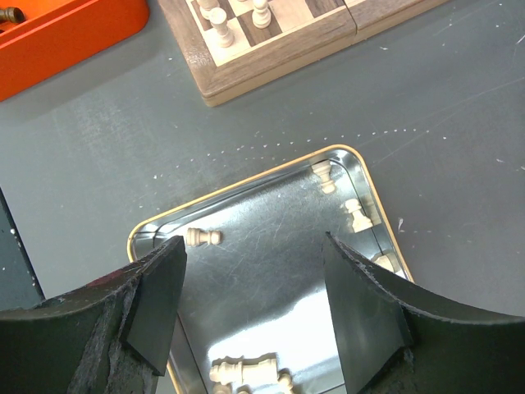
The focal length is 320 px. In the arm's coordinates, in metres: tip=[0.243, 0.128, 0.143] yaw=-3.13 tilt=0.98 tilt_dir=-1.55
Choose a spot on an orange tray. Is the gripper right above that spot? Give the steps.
Orange tray: at (62, 32)
Spot straight below the gripper: (256, 239)
Error right in the image ≈ -0.160 m
Error up in the image ≈ 0.168 m
Image right, in the arm's axes = (cos(yaw), sin(yaw)) = (cos(-3.13), sin(-3.13)) = (-1.000, -0.012)
Image up, in the arm's axes = (-sin(yaw), cos(yaw)) = (0.012, -1.000)
Move = error right × image right + error up × image up = -0.160 × (-1.000, -0.012) + 0.168 × (0.012, -1.000) = (0.162, -0.166) m
Goal = tip + move = (0.243, 0.128) + (0.162, -0.166) = (0.405, -0.038) m
Length of the move = √(0.162² + (-0.166)²) = 0.232 m
Lined up (within 0.02 m)? 0.232 ≥ 0.02, so no
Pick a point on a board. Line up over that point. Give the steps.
Board: at (307, 30)
Spot straight below the gripper: (256, 239)
Error right in the image ≈ 0.042 m
Error up in the image ≈ 0.176 m
Image right, in the arm's axes = (cos(yaw), sin(yaw)) = (cos(-3.13), sin(-3.13)) = (-1.000, -0.012)
Image up, in the arm's axes = (-sin(yaw), cos(yaw)) = (0.012, -1.000)
Move = error right × image right + error up × image up = 0.042 × (-1.000, -0.012) + 0.176 × (0.012, -1.000) = (-0.040, -0.177) m
Goal = tip + move = (0.243, 0.128) + (-0.040, -0.177) = (0.203, -0.049) m
Length of the move = √((-0.040)² + (-0.177)²) = 0.181 m
Lined up already (within 0.02 m)? 0.181 ≥ 0.02, so no
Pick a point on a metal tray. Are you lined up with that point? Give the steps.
Metal tray: at (254, 301)
Spot straight below the gripper: (256, 239)
Error right in the image ≈ -0.002 m
Error up in the image ≈ -0.052 m
Image right, in the arm's axes = (cos(yaw), sin(yaw)) = (cos(-3.13), sin(-3.13)) = (-1.000, -0.012)
Image up, in the arm's axes = (-sin(yaw), cos(yaw)) = (0.012, -1.000)
Move = error right × image right + error up × image up = -0.002 × (-1.000, -0.012) + (-0.052) × (0.012, -1.000) = (0.001, 0.052) m
Goal = tip + move = (0.243, 0.128) + (0.001, 0.052) = (0.244, 0.180) m
Length of the move = √(0.001² + 0.052²) = 0.052 m
Lined up (within 0.02 m)? 0.052 ≥ 0.02, so no
